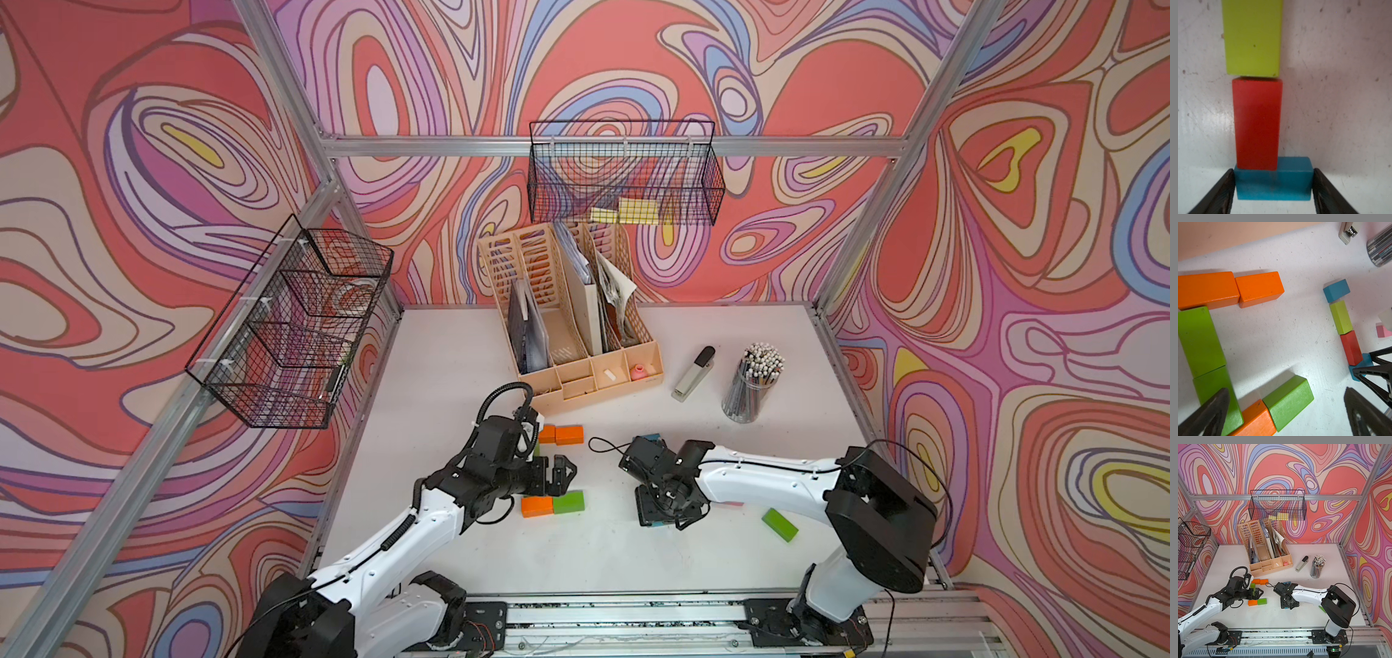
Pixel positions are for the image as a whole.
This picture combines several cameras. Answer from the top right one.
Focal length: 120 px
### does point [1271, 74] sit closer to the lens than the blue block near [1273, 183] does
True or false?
True.

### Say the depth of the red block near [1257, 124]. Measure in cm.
7.8 centimetres.

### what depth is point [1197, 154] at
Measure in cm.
9.7 centimetres.

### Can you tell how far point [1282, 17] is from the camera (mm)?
71 millimetres.

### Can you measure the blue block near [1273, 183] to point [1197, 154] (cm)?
6.9 centimetres.

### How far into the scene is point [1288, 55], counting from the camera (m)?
0.078 metres.

